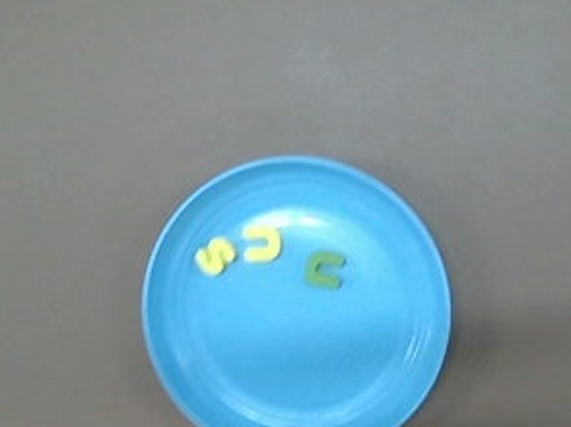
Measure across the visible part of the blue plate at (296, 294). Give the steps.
Real size ≈ 19.6 cm
Opposite edges: (144, 310), (449, 310)
Apparent size = 449 − 144 = 305 px
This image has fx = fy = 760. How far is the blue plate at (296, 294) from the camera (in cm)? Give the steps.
Depth = focal length × real size ÷ apparent size = 760 × 19.6 ÷ 305 = 48.8 cm
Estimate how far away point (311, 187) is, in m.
0.48
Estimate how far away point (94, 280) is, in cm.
51.2
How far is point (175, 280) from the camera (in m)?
0.49
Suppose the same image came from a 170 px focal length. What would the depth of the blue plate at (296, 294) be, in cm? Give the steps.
Depth = focal length × real size ÷ apparent size = 170 × 19.6 ÷ 305 = 10.9 cm
